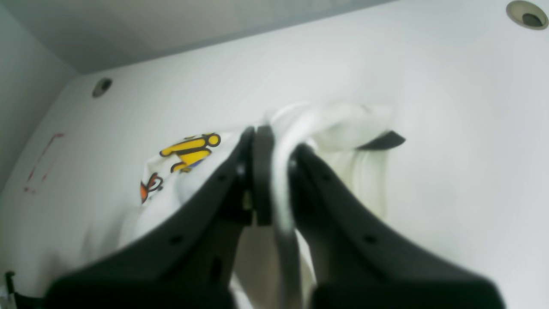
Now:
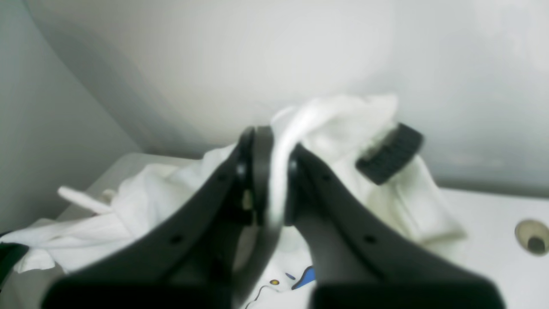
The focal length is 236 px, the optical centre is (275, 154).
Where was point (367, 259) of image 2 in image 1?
on the gripper
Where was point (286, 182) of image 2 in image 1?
moved
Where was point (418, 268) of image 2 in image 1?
on the gripper
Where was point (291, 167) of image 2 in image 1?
moved
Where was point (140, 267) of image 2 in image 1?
on the gripper
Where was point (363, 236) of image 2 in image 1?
on the gripper
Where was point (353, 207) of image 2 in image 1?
on the gripper
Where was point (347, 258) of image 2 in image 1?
on the gripper
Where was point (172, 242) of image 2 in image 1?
on the gripper
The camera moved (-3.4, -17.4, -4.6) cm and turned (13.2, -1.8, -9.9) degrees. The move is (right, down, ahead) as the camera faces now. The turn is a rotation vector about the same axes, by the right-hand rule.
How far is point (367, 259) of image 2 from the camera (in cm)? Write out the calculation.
Match in image 1: it moves with the camera, so can't triangulate
Estimated depth ≈ 5.2 cm
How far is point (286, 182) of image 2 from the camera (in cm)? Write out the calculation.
Match in image 1: it moved, so can't triangulate
Estimated depth ≈ 9.9 cm
